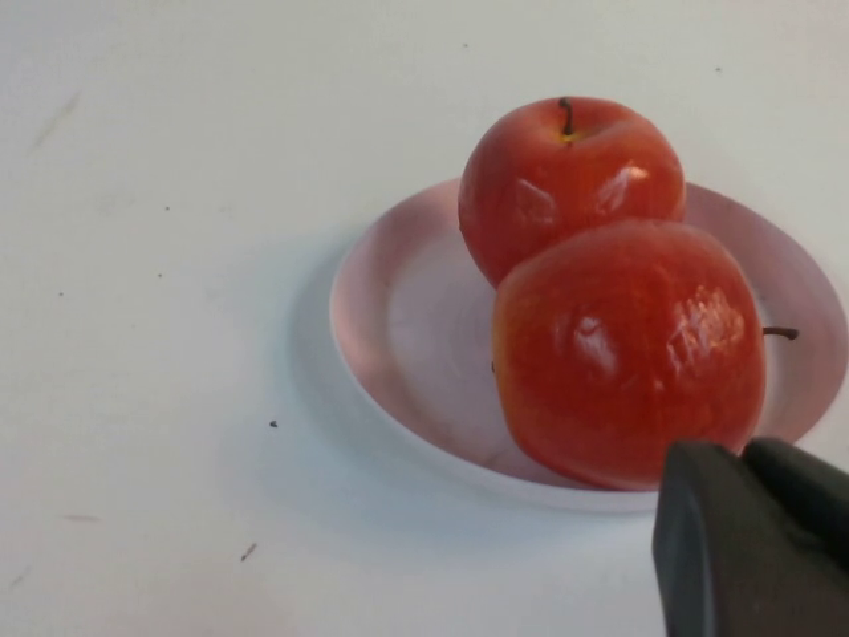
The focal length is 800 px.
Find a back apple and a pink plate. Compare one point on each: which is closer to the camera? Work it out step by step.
Back apple: at (564, 166), depth ≈ 26.4 cm
Pink plate: at (411, 299), depth ≈ 32.5 cm
Comparison: 26.4 < 32.5
Answer: back apple
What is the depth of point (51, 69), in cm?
49.0
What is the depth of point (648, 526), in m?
0.25
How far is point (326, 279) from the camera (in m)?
0.34
